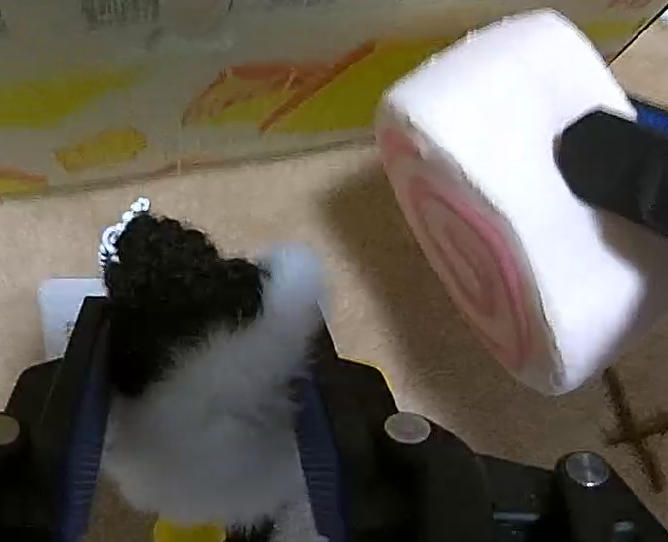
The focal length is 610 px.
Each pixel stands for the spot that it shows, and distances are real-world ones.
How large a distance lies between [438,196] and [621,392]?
141mm

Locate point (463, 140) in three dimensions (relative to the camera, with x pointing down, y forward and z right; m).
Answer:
(-0.023, 0.109, 0.024)

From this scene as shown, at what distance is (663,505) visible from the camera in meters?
0.21

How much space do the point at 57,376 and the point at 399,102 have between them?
0.08m

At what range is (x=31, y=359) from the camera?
0.16 metres

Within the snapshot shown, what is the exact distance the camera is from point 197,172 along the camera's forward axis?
0.621ft

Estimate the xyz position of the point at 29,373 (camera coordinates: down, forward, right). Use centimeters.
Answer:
(1.8, 8.9, -4.8)

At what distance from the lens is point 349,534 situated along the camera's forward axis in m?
0.07

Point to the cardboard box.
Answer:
(210, 10)

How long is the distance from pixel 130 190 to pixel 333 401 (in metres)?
0.12

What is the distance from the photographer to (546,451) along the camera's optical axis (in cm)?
19.9

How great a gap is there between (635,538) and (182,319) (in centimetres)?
8.0

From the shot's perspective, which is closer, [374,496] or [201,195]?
[374,496]

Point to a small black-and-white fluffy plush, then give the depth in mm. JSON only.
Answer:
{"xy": [210, 384], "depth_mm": 98}

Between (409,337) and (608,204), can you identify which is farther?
(409,337)

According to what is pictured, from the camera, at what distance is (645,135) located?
9.8cm

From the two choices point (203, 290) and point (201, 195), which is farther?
point (201, 195)

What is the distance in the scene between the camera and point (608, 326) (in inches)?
4.18

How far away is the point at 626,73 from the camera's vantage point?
24.6cm
